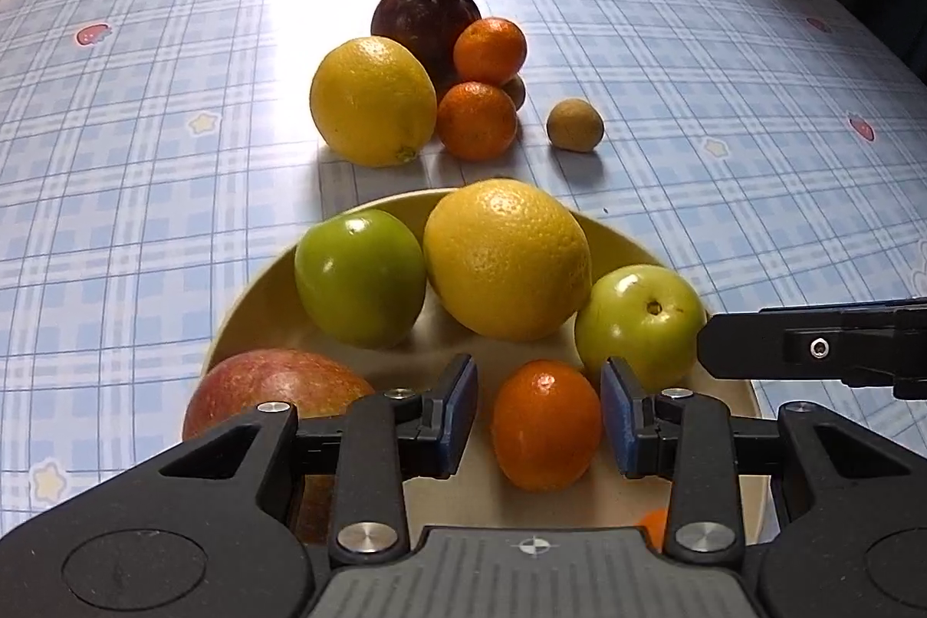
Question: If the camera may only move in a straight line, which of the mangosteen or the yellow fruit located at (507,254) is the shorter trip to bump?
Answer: the yellow fruit

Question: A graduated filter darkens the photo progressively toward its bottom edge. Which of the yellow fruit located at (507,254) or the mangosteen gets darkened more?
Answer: the yellow fruit

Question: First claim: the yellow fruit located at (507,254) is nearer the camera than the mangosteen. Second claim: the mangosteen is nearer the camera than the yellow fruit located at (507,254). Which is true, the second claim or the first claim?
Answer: the first claim

